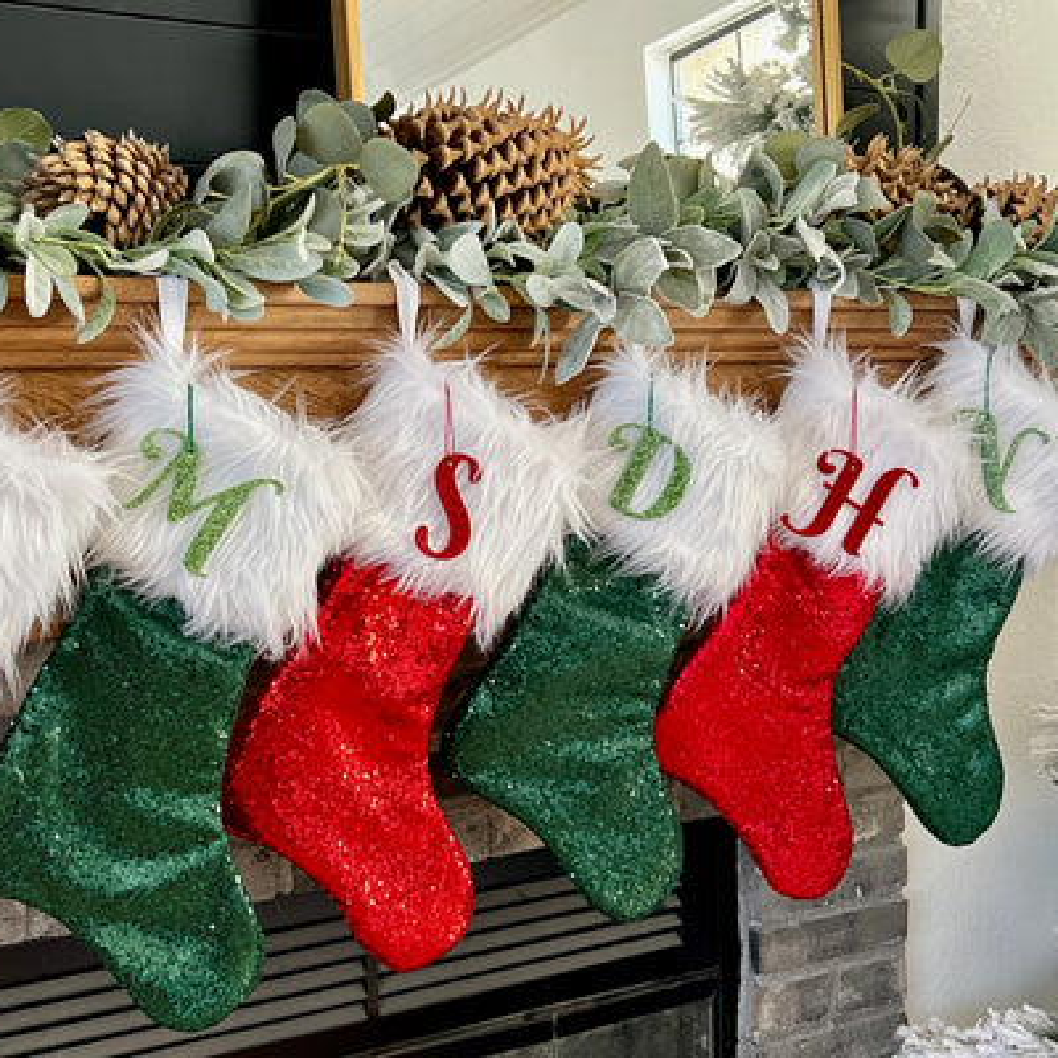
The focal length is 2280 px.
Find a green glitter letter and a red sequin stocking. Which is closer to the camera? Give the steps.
Green glitter letter: pixel (189, 501), depth ≈ 152.3 cm
Red sequin stocking: pixel (363, 765), depth ≈ 168.5 cm
Compare the depths: 152.3 < 168.5
Closer: green glitter letter
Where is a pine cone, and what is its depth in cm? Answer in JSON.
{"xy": [493, 162], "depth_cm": 160.9}
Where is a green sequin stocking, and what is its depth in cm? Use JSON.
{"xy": [128, 805], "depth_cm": 159.3}
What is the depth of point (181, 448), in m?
1.526
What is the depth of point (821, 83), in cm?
201.5
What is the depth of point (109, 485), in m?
1.523
